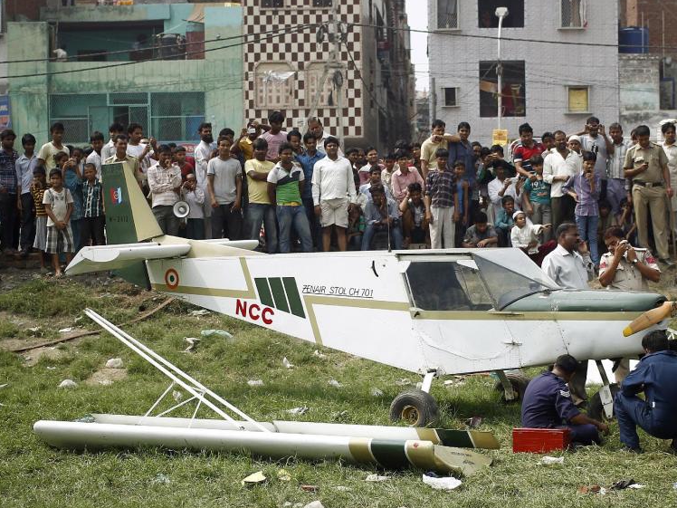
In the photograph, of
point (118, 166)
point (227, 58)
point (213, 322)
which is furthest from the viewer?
point (227, 58)

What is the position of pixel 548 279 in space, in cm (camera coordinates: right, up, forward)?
(203, -25, 958)

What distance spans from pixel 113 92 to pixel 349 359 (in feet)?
73.1

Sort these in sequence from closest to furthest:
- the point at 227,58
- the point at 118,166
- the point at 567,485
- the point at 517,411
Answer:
the point at 567,485
the point at 517,411
the point at 118,166
the point at 227,58

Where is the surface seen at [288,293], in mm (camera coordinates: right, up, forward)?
(-527, -418, 10373)

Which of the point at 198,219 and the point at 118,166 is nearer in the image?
the point at 118,166

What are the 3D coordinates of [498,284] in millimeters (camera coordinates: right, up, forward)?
(1517, -293, 9408)

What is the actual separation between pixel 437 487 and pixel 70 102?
1109 inches

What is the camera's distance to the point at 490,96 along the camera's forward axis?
33539 millimetres

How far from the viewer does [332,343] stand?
10135mm

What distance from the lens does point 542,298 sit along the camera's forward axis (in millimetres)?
9159

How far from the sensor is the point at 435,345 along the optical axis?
31.2 ft

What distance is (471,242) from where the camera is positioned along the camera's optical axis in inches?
577

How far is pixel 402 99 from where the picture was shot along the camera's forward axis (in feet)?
170

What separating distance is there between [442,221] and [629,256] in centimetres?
461

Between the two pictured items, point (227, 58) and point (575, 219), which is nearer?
point (575, 219)

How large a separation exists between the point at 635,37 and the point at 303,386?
2899 cm

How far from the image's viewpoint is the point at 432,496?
23.0 feet

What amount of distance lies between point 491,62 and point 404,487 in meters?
27.9

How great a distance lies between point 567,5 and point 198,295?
2618cm

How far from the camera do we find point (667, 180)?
15155 millimetres

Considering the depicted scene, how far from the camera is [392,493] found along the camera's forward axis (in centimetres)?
712

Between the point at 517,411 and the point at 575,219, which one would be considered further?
the point at 575,219
